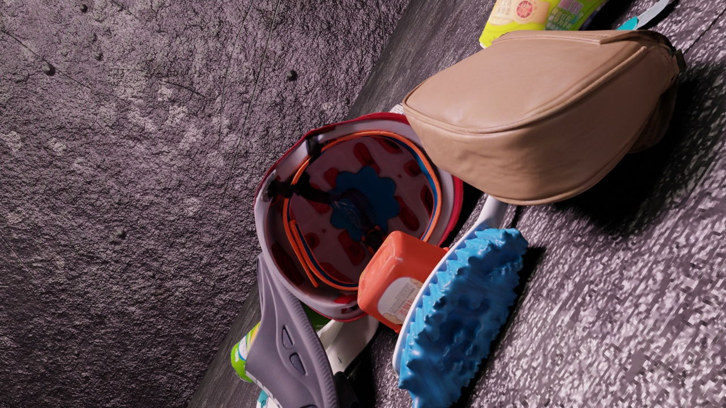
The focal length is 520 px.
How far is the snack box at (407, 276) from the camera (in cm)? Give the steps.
Edge pixels: (419, 238), (372, 316)
Real size ~ 9.0 cm
Size in the image = sqrt((419 - 372)**2 + (316 - 238)**2) = 91 px
Depth = focal length * real size / size in the image = 520 * 9.0 / 91 = 51.4 cm
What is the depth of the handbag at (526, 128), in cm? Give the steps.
Edge pixels: (442, 169), (668, 39)
Real size ~ 19.9 cm
Size in the image = sqrt((668 - 442)**2 + (169 - 39)**2) = 261 px
Depth = focal length * real size / size in the image = 520 * 19.9 / 261 = 39.6 cm
